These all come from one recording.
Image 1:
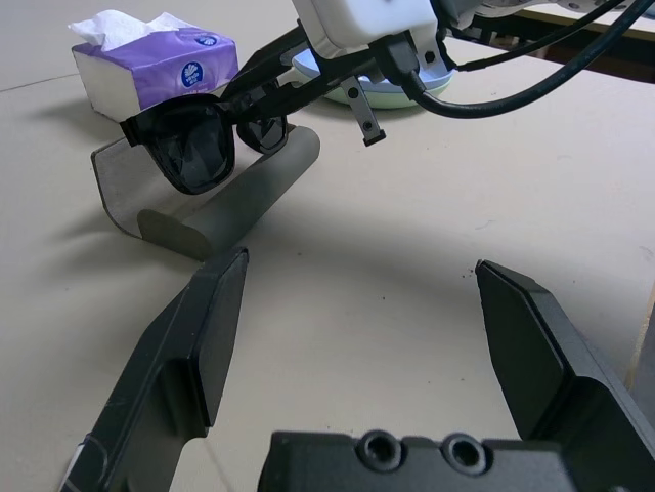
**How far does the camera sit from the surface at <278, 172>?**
approx. 312 millimetres

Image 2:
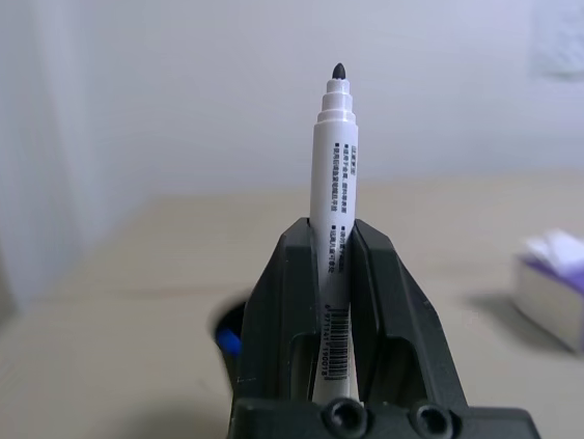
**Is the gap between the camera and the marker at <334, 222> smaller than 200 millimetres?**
yes

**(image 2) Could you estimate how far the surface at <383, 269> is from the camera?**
approx. 98 millimetres

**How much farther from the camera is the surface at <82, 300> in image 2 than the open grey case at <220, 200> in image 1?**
254 millimetres

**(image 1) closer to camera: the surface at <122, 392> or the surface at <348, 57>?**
the surface at <122, 392>

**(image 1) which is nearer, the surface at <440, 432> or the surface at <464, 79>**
the surface at <440, 432>

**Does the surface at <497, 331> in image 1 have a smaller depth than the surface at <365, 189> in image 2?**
yes

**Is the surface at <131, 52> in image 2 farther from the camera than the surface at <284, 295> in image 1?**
yes

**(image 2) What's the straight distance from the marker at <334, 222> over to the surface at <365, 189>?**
approx. 807 millimetres

